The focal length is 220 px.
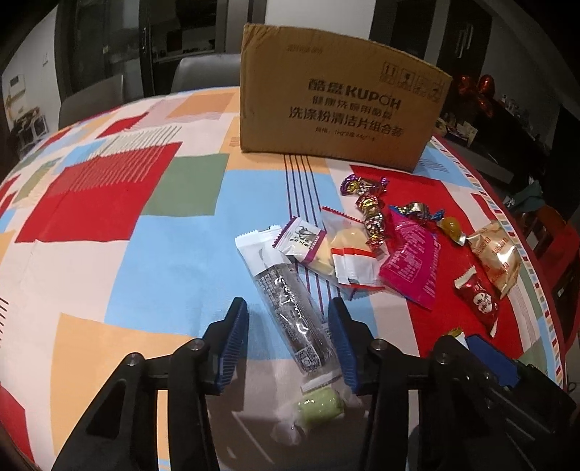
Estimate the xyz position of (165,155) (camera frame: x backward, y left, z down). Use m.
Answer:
(-0.231, 0.152, -0.113)

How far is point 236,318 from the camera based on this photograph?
0.316ft

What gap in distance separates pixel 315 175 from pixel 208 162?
11.9 centimetres

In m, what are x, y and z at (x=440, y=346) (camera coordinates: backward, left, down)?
(-0.066, -0.060, 0.040)

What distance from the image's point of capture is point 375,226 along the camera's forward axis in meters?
0.163

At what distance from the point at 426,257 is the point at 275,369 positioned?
0.423ft

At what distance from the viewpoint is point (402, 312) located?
0.137 metres

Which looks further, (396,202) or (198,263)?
(396,202)

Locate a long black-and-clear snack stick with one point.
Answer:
[290,301]

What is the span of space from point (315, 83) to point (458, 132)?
2.621 m

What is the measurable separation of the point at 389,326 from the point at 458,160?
448 millimetres

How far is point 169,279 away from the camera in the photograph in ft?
0.445

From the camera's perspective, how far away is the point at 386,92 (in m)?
0.174

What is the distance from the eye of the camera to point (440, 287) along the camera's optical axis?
0.499 feet

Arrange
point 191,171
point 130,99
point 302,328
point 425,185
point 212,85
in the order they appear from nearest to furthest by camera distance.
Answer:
point 302,328 → point 191,171 → point 425,185 → point 212,85 → point 130,99

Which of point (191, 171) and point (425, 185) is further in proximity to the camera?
point (425, 185)

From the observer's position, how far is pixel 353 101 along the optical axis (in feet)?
0.617

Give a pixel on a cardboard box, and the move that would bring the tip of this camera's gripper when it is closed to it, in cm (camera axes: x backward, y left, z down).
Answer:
[341, 105], offset (-6.2, -5.6, -18.1)

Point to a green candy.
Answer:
[319,404]

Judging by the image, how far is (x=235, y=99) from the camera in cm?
39.5
